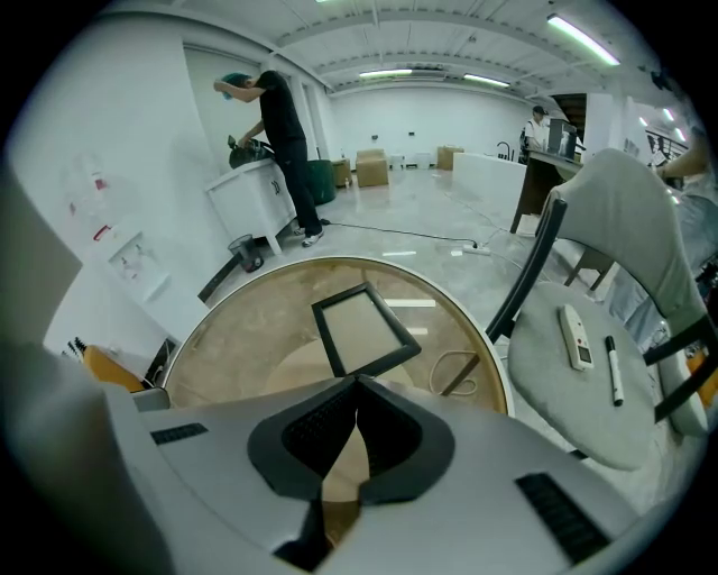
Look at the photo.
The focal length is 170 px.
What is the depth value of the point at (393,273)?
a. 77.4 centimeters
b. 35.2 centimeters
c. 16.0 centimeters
b. 35.2 centimeters
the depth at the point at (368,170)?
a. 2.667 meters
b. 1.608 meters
a. 2.667 meters
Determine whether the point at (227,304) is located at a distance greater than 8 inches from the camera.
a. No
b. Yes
b. Yes
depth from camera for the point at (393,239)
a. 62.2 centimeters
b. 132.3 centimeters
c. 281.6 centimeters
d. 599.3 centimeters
b. 132.3 centimeters
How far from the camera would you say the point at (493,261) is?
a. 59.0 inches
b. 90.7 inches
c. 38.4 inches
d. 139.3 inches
c. 38.4 inches
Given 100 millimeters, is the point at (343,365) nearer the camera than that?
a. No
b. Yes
a. No
